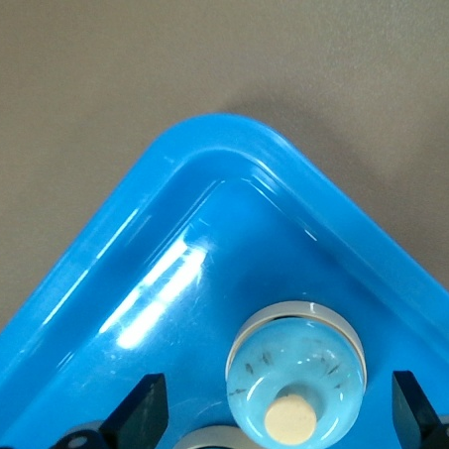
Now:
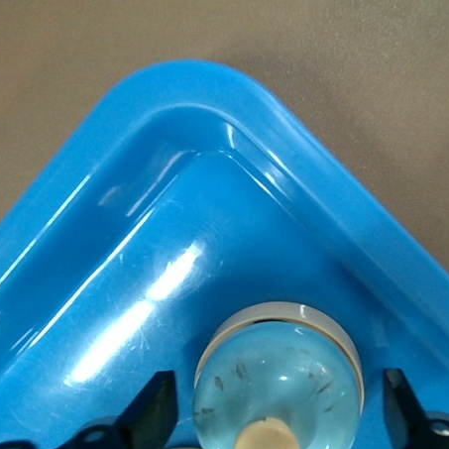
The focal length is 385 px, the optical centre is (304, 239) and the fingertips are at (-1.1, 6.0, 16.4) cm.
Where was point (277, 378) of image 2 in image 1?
[295, 363]
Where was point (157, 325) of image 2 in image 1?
[191, 324]
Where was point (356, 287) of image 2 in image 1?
[356, 286]
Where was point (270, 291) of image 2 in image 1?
[285, 292]
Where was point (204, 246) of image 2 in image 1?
[229, 256]
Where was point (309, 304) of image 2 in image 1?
[318, 302]
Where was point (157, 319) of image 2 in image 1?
[191, 319]
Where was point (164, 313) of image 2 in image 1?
[197, 313]
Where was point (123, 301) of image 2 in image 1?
[163, 304]
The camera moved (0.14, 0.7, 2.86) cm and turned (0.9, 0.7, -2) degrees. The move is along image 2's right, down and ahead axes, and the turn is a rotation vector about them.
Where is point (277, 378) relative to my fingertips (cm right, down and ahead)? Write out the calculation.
In image 1: (295, 363)
Lens distortion: small
Without the rotation = (295, 363) rotated by (-0.9, -0.7, 2) degrees = (286, 369)
Shift in x = 286 - 277 = 9 px, too small to triangulate
Depth by eye: about 11.5 cm
Right of the camera = (x - centre x) * depth / focal length = (277 - 304) * 11.5 / 385 = -0.8 cm
Down from the camera = (y - centre y) * depth / focal length = (378 - 239) * 11.5 / 385 = 4.2 cm
From the fingertips = (right, down, depth) - fingertips = (-0.8, 4.2, 11.5) - (-1.1, 6.0, 16.4) = (0.3, -1.8, -4.9) cm
Between the fingers? no
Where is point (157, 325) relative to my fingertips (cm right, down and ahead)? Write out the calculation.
In image 1: (191, 324)
Lens distortion: small
Without the rotation = (191, 324) rotated by (-0.9, -0.7, 2) degrees = (182, 327)
Shift in x = 182 - 157 = 25 px
Pixels from centre = 182 - 304 = -122 px
Depth = (focal length * move right - pixels from centre * move ahead) / shift = (385 * 0.14 - (-122) * 2.86) / 25 = (53.9 - (-348.92)) / 25 = 402.82 / 25 = 16.1 cm
Right of the camera = (x - centre x) * depth / focal length = (157 - 304) * 16.1 / 385 = -6.1 cm
Down from the camera = (y - centre y) * depth / focal length = (325 - 239) * 16.1 / 385 = 3.6 cm
From the fingertips = (right, down, depth) - fingertips = (-6.1, 3.6, 16.1) - (-1.1, 6.0, 16.4) = (-5.0, -2.4, -0.3) cm
Between the fingers? no
